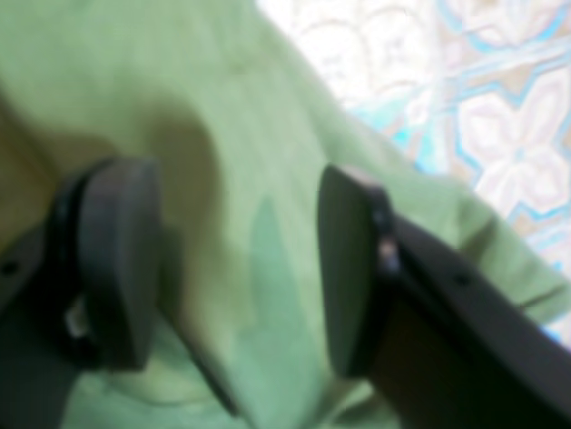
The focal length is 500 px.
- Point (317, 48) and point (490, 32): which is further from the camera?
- point (490, 32)
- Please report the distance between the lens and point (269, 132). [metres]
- 0.156 metres
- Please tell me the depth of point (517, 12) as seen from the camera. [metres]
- 0.225 metres
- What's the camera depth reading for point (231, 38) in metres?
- 0.145 metres
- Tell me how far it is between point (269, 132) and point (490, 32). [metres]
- 0.121 metres
